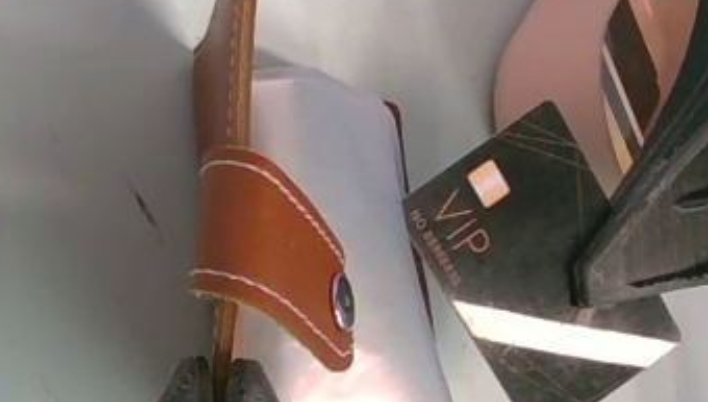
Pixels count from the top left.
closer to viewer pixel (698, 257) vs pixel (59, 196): pixel (59, 196)
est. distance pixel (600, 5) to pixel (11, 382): 24.2 cm
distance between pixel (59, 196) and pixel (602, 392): 16.8 cm
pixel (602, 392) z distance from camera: 26.8 cm
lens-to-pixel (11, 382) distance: 16.5 cm
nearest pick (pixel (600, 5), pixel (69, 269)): pixel (69, 269)
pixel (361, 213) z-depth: 22.6 cm
